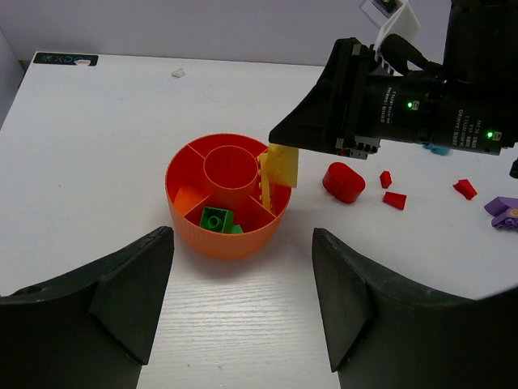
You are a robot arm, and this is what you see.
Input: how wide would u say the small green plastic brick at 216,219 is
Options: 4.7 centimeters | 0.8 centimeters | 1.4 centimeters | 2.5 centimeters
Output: 2.5 centimeters
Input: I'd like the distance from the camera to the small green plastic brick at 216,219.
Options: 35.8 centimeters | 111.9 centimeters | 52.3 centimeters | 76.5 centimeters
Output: 35.8 centimeters
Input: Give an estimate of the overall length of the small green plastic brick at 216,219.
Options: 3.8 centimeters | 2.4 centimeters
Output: 3.8 centimeters
